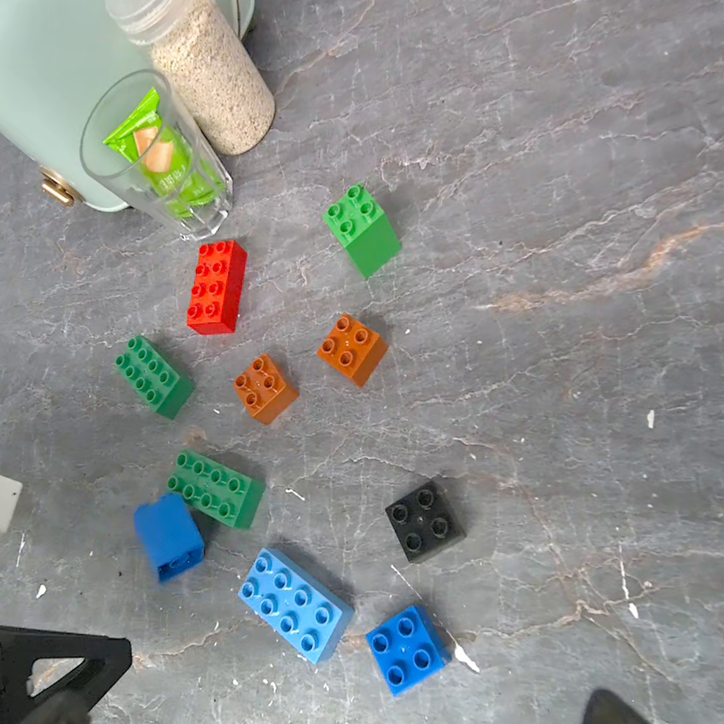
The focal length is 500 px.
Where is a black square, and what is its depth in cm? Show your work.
Location: (422, 518)
Edges: (397, 536), (449, 508)
Size in the image = sqrt((449 - 397)**2 + (536 - 508)**2) = 59 px
Physical size ~ 3.2 cm
Depth = focal length * physical size / size in the image = 500 * 3.2 / 59 = 27.1 cm
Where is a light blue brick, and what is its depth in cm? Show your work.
Location: (282, 593)
Edges: (250, 570), (338, 641)
Size in the image = sqrt((338 - 250)**2 + (641 - 570)**2) = 113 px
Physical size ~ 6.6 cm
Depth = focal length * physical size / size in the image = 500 * 6.6 / 113 = 29.2 cm
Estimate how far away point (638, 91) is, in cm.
30.4
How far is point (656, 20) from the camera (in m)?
0.31
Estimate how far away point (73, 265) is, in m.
0.49
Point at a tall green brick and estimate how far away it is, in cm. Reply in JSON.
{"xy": [157, 381], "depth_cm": 38.0}
